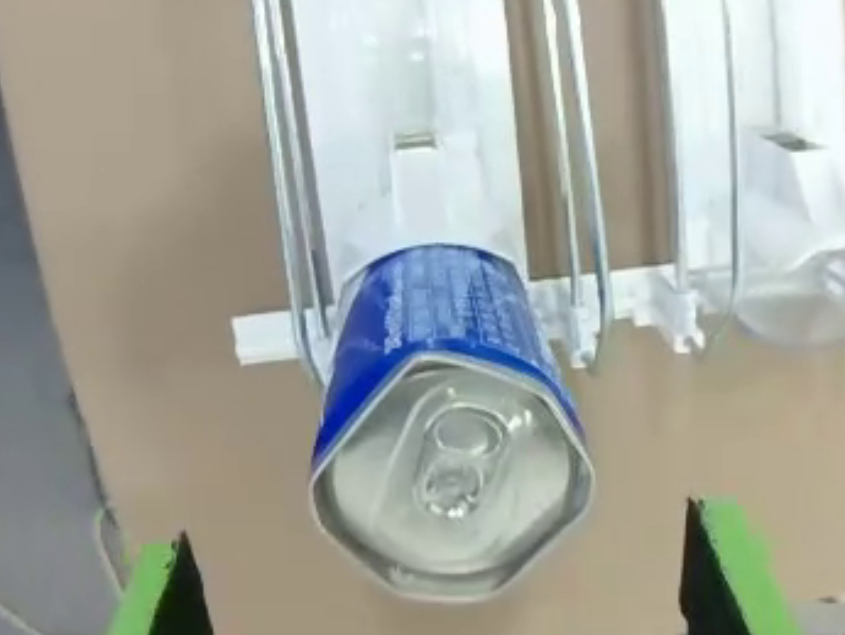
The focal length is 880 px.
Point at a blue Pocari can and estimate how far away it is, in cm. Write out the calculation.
Position in the image: (449, 459)
Edge pixels: (322, 422), (579, 422)
Size in pixels = 579 - 322 = 257 px
True size ~ 4.7 cm
Distance from the camera = focal length * true size / size in pixels = 880 * 4.7 / 257 = 16.1 cm
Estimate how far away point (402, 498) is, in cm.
16.0
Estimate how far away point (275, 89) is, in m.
0.27
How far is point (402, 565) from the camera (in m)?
0.16
